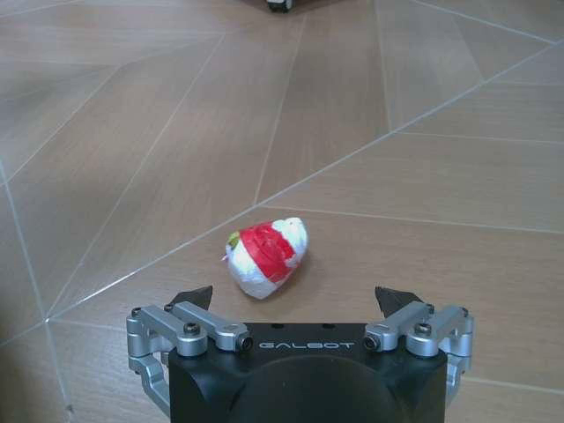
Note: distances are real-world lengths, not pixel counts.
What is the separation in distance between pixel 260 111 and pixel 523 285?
0.34m

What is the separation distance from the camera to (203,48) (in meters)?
0.59

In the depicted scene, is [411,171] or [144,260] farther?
[411,171]

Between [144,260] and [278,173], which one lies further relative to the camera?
[278,173]

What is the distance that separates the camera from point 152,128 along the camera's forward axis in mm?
437

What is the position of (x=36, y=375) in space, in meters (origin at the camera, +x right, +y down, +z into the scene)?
(-0.171, 0.115, 0.241)

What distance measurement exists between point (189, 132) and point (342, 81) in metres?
0.23

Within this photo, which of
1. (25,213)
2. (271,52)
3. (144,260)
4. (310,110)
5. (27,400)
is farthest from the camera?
(271,52)

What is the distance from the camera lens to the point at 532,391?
0.22m

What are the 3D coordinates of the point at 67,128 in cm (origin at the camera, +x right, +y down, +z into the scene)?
(-27.3, -11.1, 44.4)

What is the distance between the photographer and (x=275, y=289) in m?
0.26

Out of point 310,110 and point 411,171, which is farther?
point 310,110

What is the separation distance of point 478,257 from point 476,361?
0.09m

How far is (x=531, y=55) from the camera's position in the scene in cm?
53.1

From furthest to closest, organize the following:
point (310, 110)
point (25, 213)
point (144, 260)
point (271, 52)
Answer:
point (271, 52), point (310, 110), point (25, 213), point (144, 260)

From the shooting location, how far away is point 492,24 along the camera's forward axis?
617 mm

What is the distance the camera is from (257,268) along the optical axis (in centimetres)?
24.5

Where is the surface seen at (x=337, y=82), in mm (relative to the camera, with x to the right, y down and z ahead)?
(86, -191, 498)

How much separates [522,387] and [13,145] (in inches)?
22.17

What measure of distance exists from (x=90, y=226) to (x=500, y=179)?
415 millimetres

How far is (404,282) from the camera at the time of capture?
27.9 cm

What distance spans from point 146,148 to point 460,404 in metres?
0.39

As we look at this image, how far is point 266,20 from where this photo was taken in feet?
2.18
